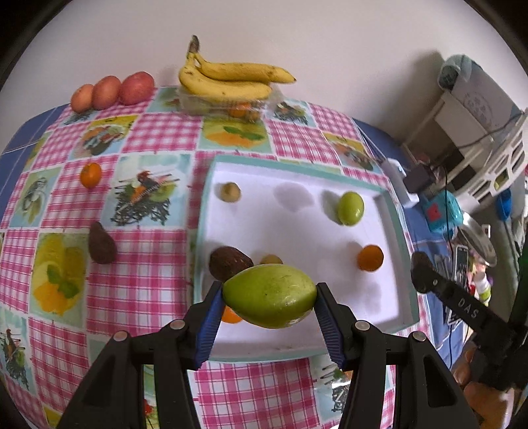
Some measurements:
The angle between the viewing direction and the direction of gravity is 34°.
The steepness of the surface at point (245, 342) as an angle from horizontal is 2°.
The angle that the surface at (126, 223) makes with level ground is 0°.
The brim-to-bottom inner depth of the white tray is 2.2 cm.
